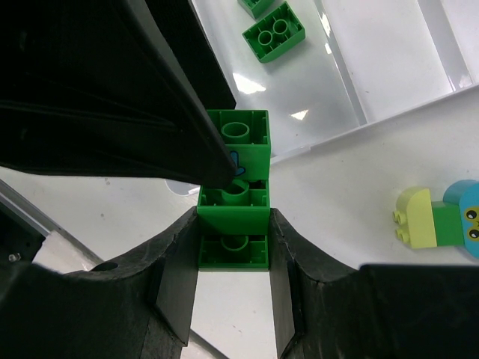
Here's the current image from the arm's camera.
Query: Need to know how long the green brick near (x=446, y=213) is before moving on. A rough figure will do. Say it as you would aloud.
Result: Three centimetres.
Query: Quick one: depth of the yellow-green lego near (x=413, y=213)? A rough figure will do. Say it as you would aloud.
Result: Twenty-four centimetres.
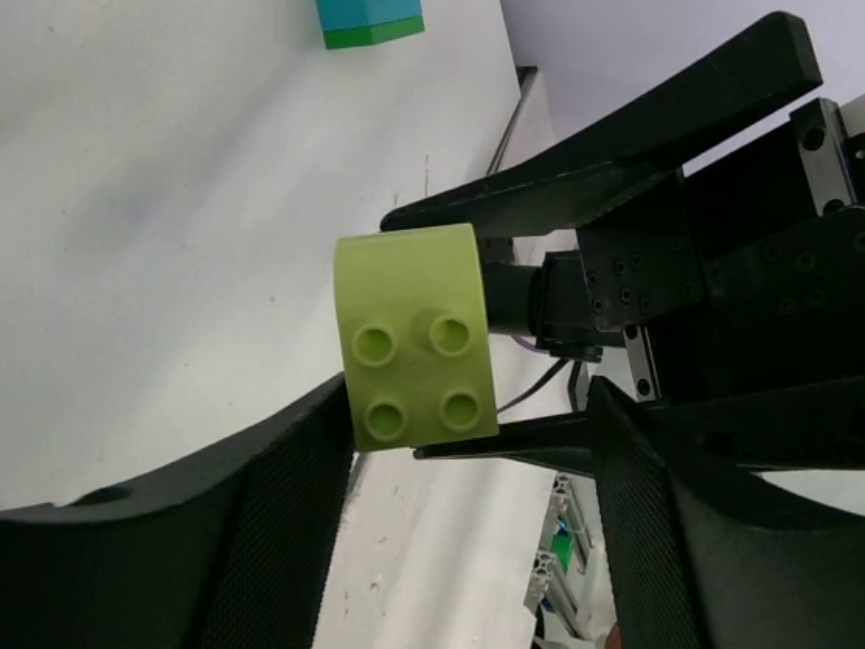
Query: Need to know how long the yellow-green lego near (x=409, y=288) is before moving on. A rough figure will do. Say it as you would aloud.
Result: Five centimetres.
Query: Quick one: depth of the small green brick near (x=389, y=31)? A rough figure will do. Say it as you would aloud.
Result: Thirty-four centimetres.
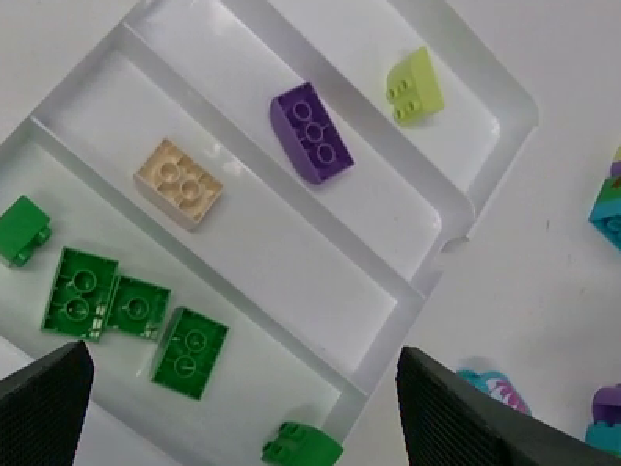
Query: Need to know how long the purple brick near (x=311, y=141) is before moving on. A rough figure will do. Say it as you would aloud.
Result: Six centimetres.
Query: Quick one: depth of the purple brick near (x=311, y=141)? A rough figure will do. Say it as you would aloud.
Result: Forty-one centimetres.
